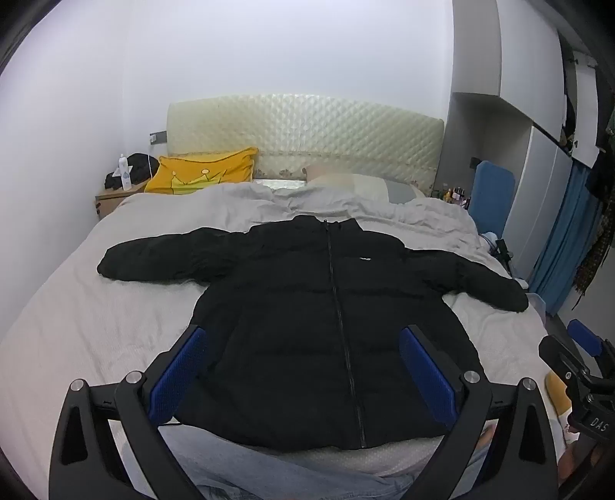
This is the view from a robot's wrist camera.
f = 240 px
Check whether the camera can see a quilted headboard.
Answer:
Yes.
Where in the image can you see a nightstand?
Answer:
115,196
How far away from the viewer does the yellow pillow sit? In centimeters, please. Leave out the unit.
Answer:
114.1
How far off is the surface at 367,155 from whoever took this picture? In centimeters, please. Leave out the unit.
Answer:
127.8
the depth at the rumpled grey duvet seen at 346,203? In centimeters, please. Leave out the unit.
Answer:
91.3
